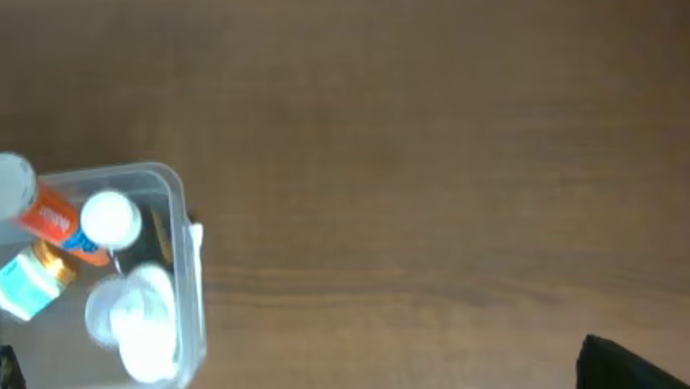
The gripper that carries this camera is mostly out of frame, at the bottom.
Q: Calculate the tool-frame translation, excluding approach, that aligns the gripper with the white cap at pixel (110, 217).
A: left 0.092 m, down 0.067 m
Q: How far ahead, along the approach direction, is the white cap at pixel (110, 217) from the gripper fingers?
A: about 0.182 m
